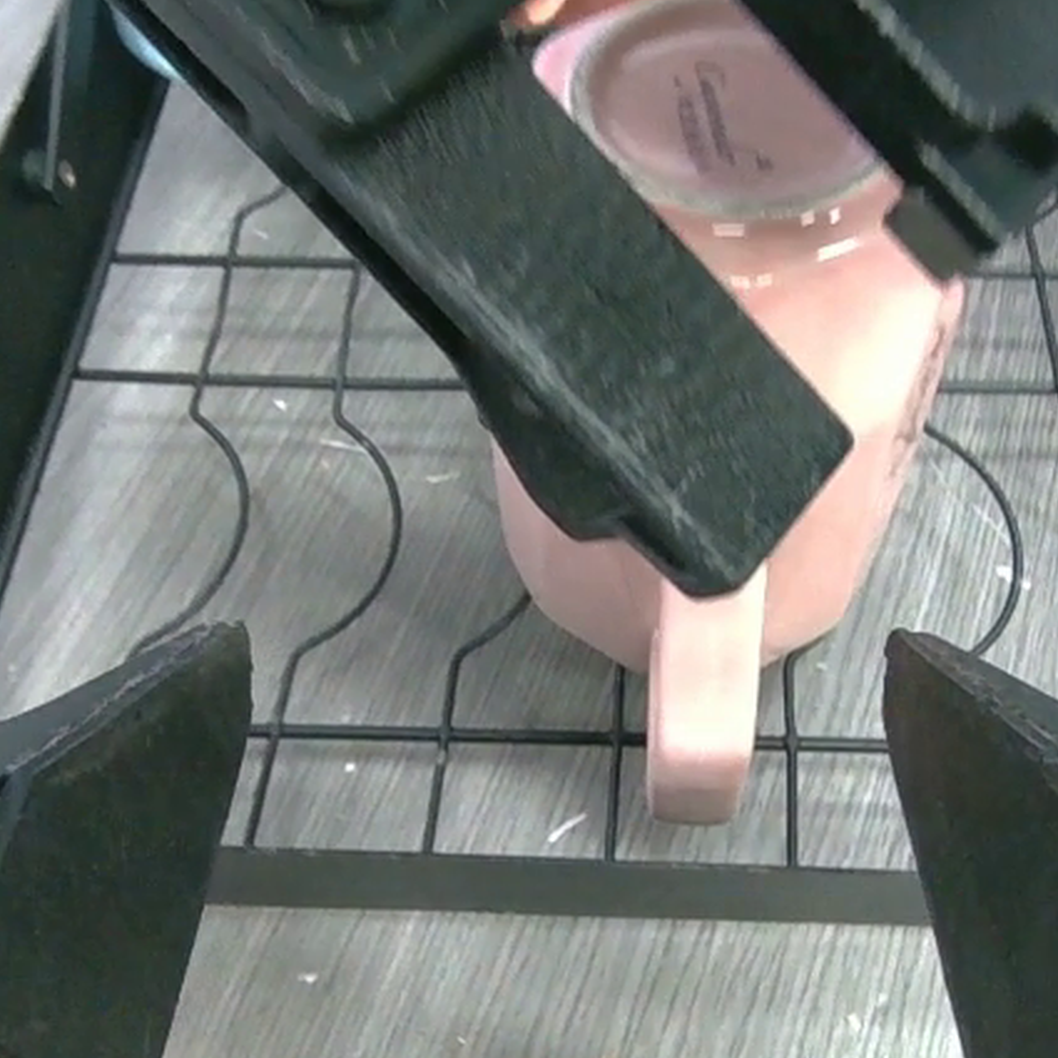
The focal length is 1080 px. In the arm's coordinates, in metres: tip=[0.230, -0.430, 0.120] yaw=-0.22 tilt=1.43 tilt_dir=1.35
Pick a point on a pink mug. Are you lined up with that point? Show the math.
Pink mug: at (690, 100)
Going straight down, the gripper lands at: (566, 653)
Error right in the image ≈ 0.019 m
Error up in the image ≈ 0.066 m
Image right, in the arm's axes = (cos(yaw), sin(yaw)) = (cos(-0.22), sin(-0.22)) = (0.976, -0.218)
Image up, in the arm's axes = (-sin(yaw), cos(yaw)) = (0.218, 0.976)
Move = error right * image right + error up * image up = 0.019 * (0.976, -0.218) + 0.066 * (0.218, 0.976) = (0.033, 0.060) m
New position = tip + move = (0.230, -0.430) + (0.033, 0.060) = (0.263, -0.370) m
Distance to move = sqrt(0.033^2 + 0.060^2) = 0.068 m
Lined up (within 0.02 m)? 0.068 >= 0.02, so no
